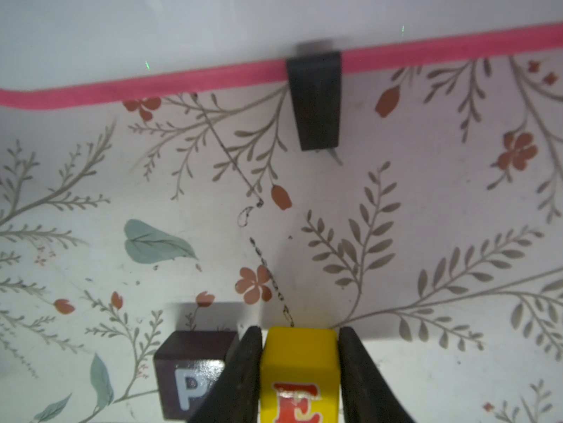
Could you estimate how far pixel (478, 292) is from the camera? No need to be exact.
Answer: 0.09 m
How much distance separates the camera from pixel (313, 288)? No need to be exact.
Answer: 0.10 m
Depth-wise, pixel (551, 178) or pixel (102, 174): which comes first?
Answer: Pixel (551, 178)
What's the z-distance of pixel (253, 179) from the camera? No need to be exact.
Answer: 0.09 m
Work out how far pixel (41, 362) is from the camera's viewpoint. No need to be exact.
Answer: 0.13 m
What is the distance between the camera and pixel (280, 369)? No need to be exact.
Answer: 0.08 m
